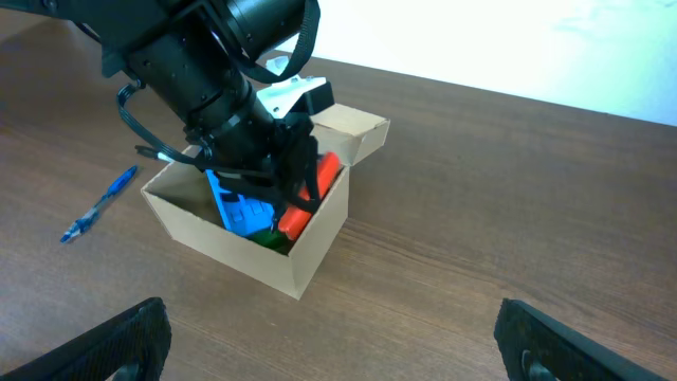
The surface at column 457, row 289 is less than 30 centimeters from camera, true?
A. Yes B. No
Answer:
B
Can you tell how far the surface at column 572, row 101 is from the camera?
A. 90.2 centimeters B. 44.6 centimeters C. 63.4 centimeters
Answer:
C
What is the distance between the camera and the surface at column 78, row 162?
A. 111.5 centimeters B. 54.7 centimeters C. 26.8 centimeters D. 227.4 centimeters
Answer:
B
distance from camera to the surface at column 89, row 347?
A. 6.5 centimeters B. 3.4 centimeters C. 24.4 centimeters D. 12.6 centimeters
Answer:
A
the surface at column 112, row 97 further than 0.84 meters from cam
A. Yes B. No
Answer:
B
